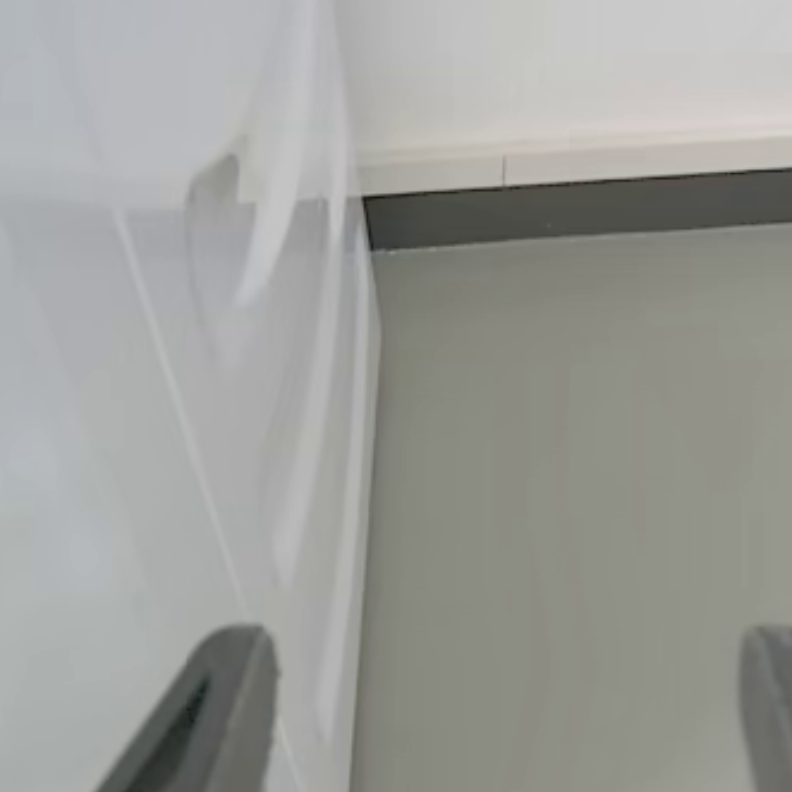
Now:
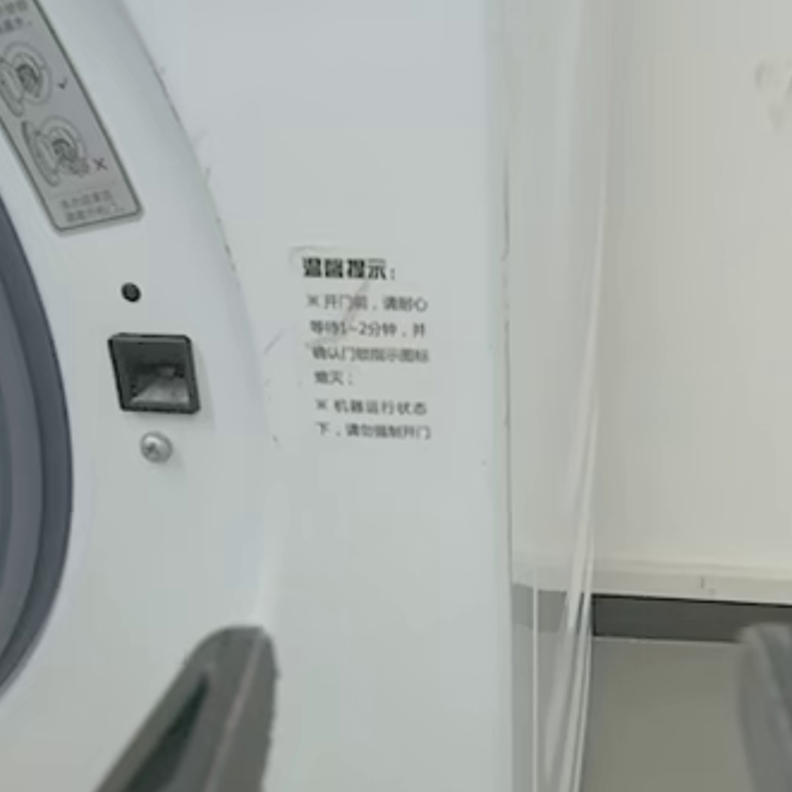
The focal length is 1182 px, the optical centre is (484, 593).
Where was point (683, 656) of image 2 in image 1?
[485, 261]
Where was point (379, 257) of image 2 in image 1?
out of view
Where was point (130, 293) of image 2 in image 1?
out of view
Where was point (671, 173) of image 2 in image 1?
out of view
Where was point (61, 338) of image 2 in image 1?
out of view
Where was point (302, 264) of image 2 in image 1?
out of view
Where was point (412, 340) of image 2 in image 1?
out of view
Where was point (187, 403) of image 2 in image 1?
out of view
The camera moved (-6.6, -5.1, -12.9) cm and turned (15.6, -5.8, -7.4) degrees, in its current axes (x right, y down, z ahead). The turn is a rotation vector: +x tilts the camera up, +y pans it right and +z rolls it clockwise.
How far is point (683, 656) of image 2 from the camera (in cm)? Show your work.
Same point in image 1: (485, 261)
Lens distortion: small
Corrected for the turn = (485, 261) rotated by (-15.6, 5.8, 7.4) degrees = (624, 600)
Shift in x = 624 − 683 = -59 px
Pixels from centre = 624 − 484 = 140 px
Depth = (focal length × move right − pixels from centre × move ahead) ÷ shift = (1182 × (-6.6) − 140 × (-12.9)) ÷ (-59) = (-7801.2 − (-1806)) ÷ (-59) = -5995.2 ÷ (-59) = 101.6 cm
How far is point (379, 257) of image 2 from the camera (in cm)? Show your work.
Same point in image 1: out of view, so can't triangulate
Depth ≈ 27.8 cm
